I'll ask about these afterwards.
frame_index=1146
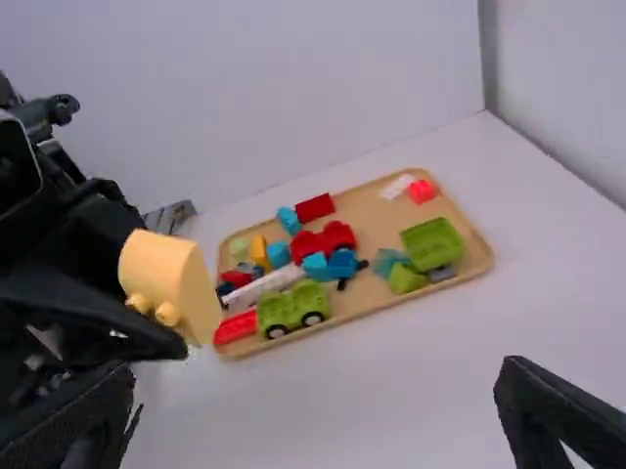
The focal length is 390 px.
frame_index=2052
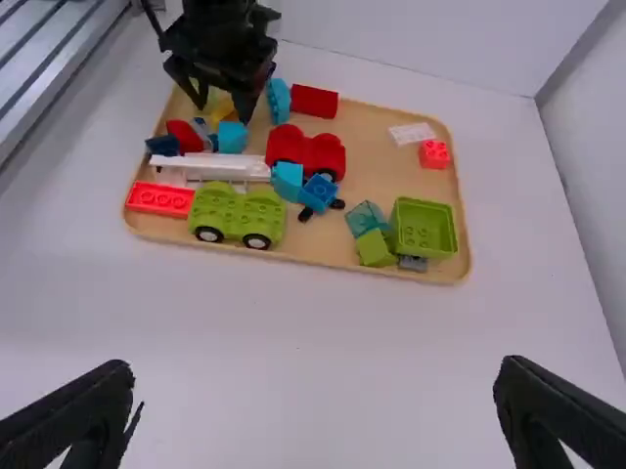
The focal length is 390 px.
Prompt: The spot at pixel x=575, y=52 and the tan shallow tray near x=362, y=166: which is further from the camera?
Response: The spot at pixel x=575, y=52.

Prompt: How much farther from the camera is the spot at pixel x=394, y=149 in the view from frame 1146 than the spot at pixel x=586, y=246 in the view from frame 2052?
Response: 23.9 cm.

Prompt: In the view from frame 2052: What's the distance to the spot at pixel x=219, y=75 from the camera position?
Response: 37.6 cm.

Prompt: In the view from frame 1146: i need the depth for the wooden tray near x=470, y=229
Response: 51.9 cm.

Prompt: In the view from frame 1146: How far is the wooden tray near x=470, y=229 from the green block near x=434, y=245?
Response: 8.2 cm.

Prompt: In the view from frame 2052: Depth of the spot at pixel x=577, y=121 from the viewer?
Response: 57.8 cm.

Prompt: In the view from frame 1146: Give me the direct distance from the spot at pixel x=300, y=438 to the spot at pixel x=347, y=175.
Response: 48.6 cm.

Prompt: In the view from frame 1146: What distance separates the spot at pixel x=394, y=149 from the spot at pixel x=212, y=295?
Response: 65.0 cm.

